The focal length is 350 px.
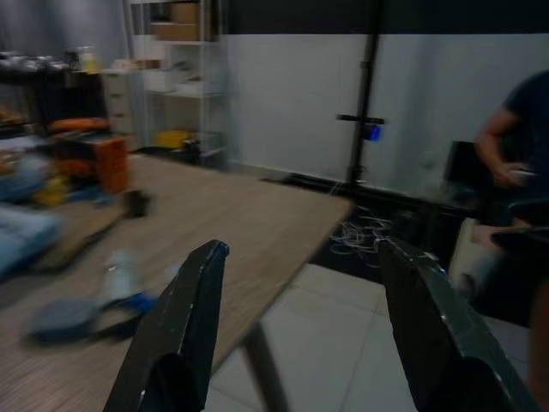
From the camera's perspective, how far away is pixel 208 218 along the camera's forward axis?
466mm

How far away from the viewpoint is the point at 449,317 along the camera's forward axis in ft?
0.230

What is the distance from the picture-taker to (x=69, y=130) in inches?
22.85

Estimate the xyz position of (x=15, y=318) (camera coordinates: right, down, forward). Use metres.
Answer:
(-0.224, 0.098, 0.291)

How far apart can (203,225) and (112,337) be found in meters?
0.195

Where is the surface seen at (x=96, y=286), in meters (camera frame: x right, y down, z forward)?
(-0.175, 0.079, 0.327)

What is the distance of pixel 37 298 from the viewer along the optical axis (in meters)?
0.314

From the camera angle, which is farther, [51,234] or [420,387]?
[51,234]

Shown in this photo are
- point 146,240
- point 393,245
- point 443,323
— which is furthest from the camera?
point 146,240

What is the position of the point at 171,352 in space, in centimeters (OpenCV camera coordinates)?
(-2.0, 2.8, 6.4)

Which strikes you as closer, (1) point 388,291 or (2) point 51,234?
(1) point 388,291

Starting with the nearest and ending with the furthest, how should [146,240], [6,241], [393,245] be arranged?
[393,245], [6,241], [146,240]

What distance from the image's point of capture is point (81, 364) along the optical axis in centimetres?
25.0

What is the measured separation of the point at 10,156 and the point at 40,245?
21.5cm

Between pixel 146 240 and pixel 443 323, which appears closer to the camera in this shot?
pixel 443 323

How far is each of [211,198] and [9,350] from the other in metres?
0.307

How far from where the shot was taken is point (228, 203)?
0.509m

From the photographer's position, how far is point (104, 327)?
0.279 metres

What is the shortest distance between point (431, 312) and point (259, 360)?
537 millimetres

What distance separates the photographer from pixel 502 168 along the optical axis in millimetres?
1180

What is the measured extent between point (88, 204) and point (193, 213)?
15.9 cm

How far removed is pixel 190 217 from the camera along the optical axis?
0.468 m
